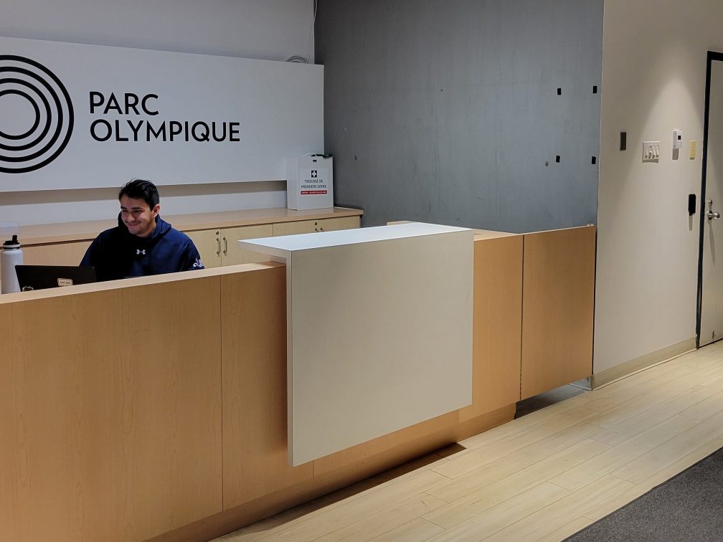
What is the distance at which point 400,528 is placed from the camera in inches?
127

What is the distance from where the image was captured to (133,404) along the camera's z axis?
2.83 m

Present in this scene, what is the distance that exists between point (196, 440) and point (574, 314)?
2.53 meters

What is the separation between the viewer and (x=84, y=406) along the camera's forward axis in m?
2.71

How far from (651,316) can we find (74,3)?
4332 mm

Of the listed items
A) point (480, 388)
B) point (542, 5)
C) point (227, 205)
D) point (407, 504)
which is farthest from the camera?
point (227, 205)

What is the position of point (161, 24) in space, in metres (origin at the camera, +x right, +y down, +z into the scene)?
(-1.43, -1.76, 5.94)

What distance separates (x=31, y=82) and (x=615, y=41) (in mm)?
3580

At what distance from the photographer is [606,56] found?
4.64 m

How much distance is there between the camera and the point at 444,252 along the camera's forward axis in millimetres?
3674

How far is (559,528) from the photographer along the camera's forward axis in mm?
3174

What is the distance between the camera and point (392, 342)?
3521mm

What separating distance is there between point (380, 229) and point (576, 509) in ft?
4.87

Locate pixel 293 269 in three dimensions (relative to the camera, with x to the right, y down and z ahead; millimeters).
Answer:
(-255, -7, 3113)

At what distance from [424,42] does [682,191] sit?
2.06 metres

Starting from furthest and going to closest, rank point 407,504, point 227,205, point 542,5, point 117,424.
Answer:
point 227,205 > point 542,5 > point 407,504 > point 117,424

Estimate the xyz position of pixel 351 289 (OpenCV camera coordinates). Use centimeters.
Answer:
(-4, 7, 331)

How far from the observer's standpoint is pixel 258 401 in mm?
3180

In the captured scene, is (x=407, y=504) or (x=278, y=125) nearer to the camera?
(x=407, y=504)

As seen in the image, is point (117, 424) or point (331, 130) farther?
point (331, 130)

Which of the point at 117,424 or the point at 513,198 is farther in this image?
the point at 513,198

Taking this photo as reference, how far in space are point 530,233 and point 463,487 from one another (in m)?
1.51

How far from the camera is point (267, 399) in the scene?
3.21 metres
